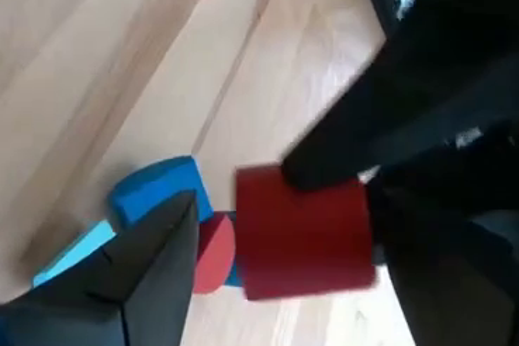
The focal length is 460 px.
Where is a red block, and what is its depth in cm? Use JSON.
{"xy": [303, 229], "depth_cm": 9.9}
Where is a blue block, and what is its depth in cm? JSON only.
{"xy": [169, 176], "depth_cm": 19.3}
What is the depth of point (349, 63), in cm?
43.9
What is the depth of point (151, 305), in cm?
7.1
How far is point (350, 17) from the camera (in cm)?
45.6
